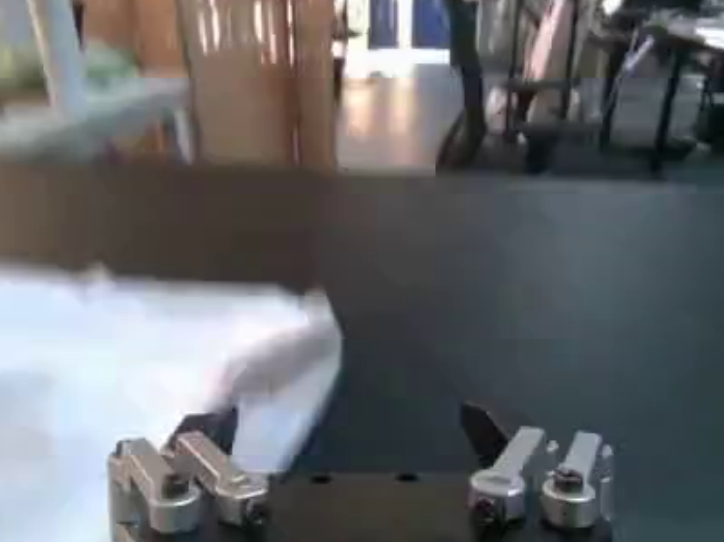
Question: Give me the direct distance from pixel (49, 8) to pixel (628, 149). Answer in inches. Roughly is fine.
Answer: 130 inches.

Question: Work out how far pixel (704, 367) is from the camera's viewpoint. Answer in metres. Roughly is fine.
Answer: 0.32 metres.

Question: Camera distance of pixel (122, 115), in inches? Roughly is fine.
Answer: 41 inches.

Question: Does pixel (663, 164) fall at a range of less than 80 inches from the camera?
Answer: No.

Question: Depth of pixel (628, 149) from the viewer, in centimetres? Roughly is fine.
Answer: 349 centimetres.

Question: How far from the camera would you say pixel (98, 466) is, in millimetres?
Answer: 245 millimetres.

